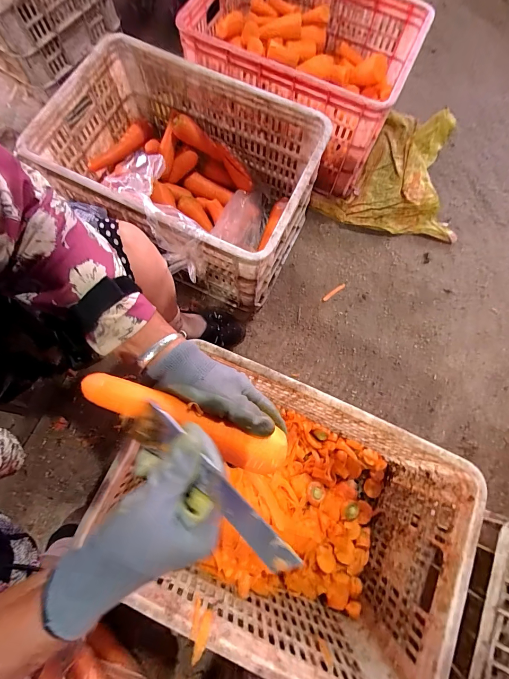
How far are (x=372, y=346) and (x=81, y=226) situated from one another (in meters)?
0.693

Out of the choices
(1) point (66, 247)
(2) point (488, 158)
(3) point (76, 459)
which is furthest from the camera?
(2) point (488, 158)

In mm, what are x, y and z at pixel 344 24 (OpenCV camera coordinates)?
(235, -822, 819)

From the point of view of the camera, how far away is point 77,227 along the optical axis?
0.958ft

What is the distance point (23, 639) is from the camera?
21.0 centimetres

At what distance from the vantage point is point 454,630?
1.352 ft

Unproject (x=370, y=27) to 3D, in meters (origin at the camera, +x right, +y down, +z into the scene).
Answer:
(0.296, -0.793, 0.798)

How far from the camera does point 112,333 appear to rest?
300mm

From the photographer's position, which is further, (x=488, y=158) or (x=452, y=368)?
(x=488, y=158)

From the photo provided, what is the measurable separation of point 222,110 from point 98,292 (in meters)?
0.612

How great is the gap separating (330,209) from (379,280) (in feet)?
0.784

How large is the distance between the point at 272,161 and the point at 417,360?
0.606 m

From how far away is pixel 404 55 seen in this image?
2.612 ft

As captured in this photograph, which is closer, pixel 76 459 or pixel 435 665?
pixel 435 665

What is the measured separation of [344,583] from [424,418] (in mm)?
396

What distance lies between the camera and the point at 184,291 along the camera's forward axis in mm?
809

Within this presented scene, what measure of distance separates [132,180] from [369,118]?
1.666ft

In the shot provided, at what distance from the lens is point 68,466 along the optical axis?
27.46 inches

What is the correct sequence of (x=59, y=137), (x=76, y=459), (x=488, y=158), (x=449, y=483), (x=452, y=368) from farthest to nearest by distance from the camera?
1. (x=488, y=158)
2. (x=452, y=368)
3. (x=76, y=459)
4. (x=59, y=137)
5. (x=449, y=483)

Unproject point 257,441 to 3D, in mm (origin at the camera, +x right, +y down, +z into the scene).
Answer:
(3, 103, 318)

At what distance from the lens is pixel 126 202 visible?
554mm

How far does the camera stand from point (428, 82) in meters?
1.014

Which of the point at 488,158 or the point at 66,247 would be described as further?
the point at 488,158
